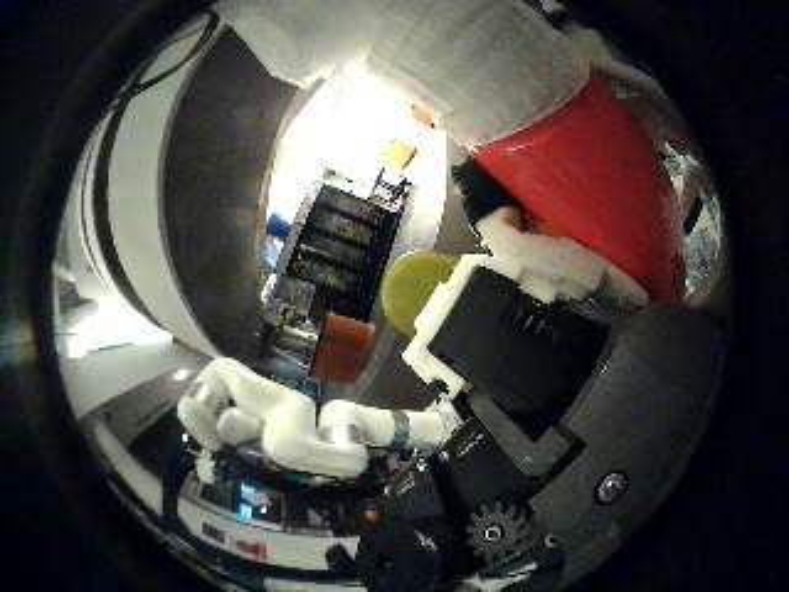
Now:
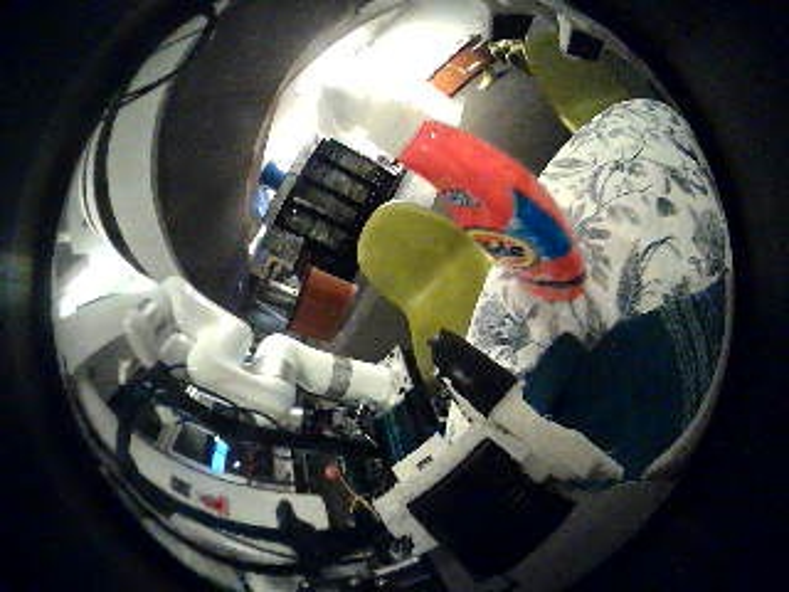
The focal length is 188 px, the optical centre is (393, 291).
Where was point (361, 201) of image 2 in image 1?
[365, 242]
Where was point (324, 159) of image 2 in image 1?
[325, 205]
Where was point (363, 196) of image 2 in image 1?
[367, 236]
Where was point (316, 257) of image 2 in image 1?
[331, 302]
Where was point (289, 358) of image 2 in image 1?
[355, 422]
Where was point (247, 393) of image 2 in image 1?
[325, 464]
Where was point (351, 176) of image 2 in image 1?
[352, 219]
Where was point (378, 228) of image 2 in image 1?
[399, 274]
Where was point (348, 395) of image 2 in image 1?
[408, 444]
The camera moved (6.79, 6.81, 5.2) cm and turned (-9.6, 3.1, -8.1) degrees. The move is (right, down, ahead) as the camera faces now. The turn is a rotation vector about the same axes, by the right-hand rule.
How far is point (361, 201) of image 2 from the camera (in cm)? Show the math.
In image 1: (365, 242)
Lens distortion: small
Without the rotation = (365, 242) rotated by (9.6, -3.1, 8.1) degrees = (362, 201)
Disparity in x = 362 - 361 = 1 px, too small to triangulate
Depth ≈ 352.4 cm
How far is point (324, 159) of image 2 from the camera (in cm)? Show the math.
In image 1: (325, 205)
Lens distortion: too large to triangulate
Depth ≈ 294.3 cm
